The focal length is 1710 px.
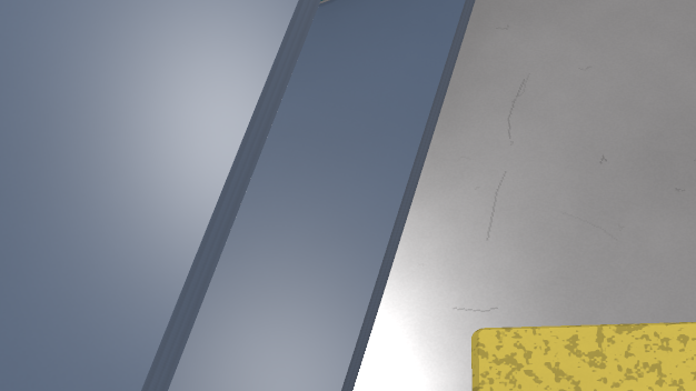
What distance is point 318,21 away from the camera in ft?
1.864

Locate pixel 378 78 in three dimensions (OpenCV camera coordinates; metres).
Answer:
(0.010, -0.038, 0.549)

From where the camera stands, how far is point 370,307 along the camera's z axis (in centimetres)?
49.7

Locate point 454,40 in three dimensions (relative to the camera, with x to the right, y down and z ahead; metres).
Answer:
(0.035, -0.051, 0.560)

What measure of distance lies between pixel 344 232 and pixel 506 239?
0.166 ft

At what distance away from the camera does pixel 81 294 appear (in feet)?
1.083

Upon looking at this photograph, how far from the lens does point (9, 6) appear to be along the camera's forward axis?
0.383 m

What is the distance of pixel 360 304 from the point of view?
493mm

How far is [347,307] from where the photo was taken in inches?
19.42

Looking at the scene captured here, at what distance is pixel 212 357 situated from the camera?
1.596 feet

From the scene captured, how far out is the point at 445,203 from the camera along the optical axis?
532mm

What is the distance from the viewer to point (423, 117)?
1.762 feet

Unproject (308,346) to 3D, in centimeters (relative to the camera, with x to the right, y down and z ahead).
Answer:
(-1.1, 4.3, 48.6)
